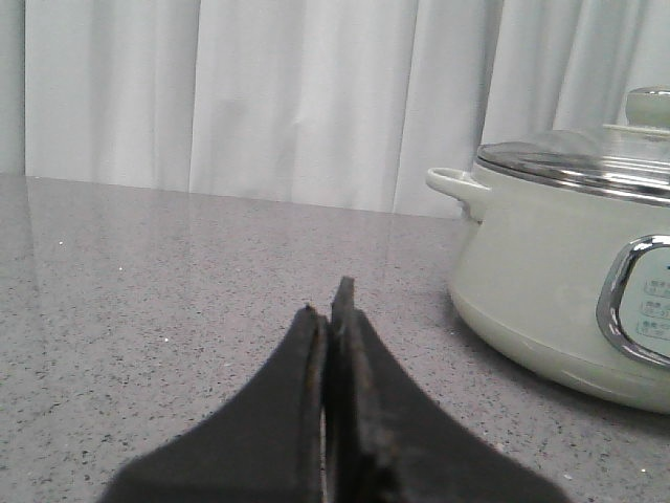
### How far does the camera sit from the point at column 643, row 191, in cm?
Looks like 27.8 cm.

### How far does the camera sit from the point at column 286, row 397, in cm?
Looks like 7.8 cm.

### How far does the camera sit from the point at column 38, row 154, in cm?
Looks like 77.8 cm.

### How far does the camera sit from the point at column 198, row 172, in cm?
Looks like 78.1 cm.

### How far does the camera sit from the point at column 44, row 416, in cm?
Looks like 26.5 cm.

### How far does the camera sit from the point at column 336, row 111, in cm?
Looks like 75.7 cm.

